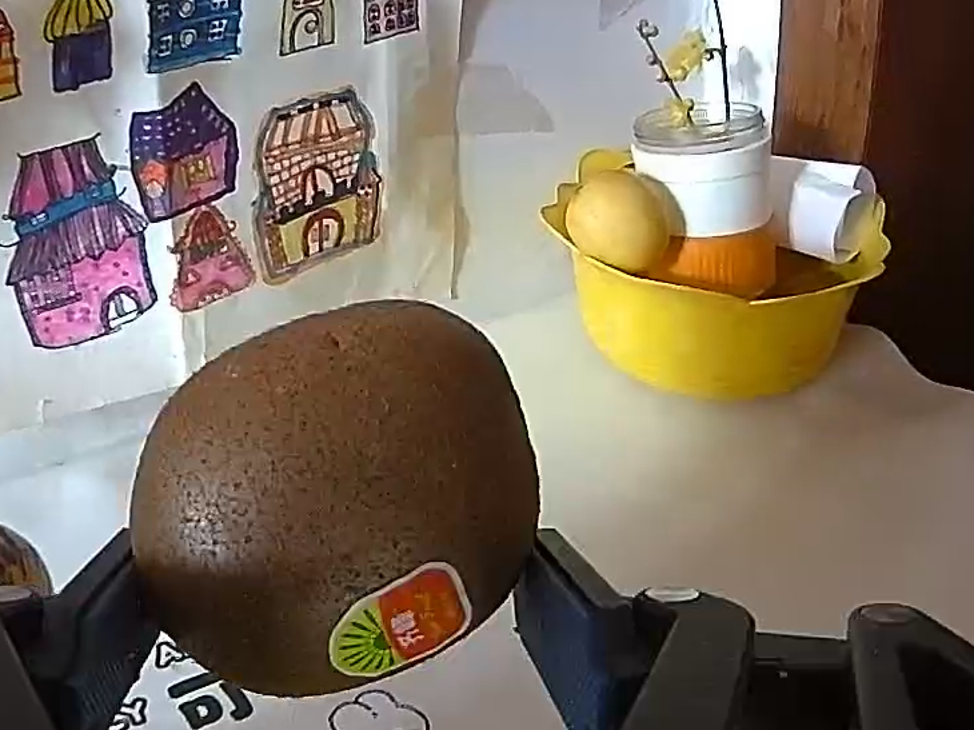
Operator: Is the brown kiwi's width under 4 in?
Robot: yes
